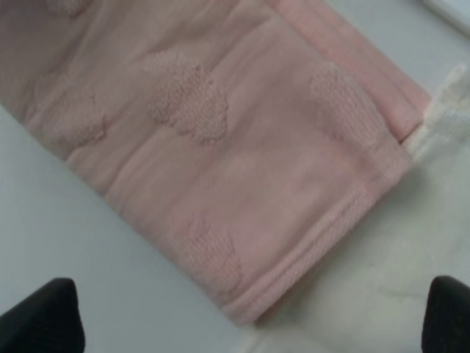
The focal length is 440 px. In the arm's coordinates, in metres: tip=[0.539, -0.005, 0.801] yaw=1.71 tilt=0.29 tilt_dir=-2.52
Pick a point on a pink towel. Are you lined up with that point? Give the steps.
Pink towel: pixel (229, 123)
Spot straight below the gripper: (264, 242)
Gap right in the image: about -0.014 m
Gap up in the image: about 0.045 m
Image right, in the arm's axes = (cos(yaw), sin(yaw)) = (cos(1.71), sin(1.71)) = (-0.139, 0.990)
Image up, in the arm's axes = (-sin(yaw), cos(yaw)) = (-0.990, -0.139)
Move = gap right * image right + gap up * image up = -0.014 * (-0.139, 0.990) + 0.045 * (-0.990, -0.139) = (-0.043, -0.020) m
Target = tip + move = (0.539, -0.005) + (-0.043, -0.020) = (0.496, -0.025) m
Distance to move = sqrt((-0.043)^2 + (-0.020)^2) = 0.047 m
Lined up (within 0.02 m)? 0.047 >= 0.02, so no
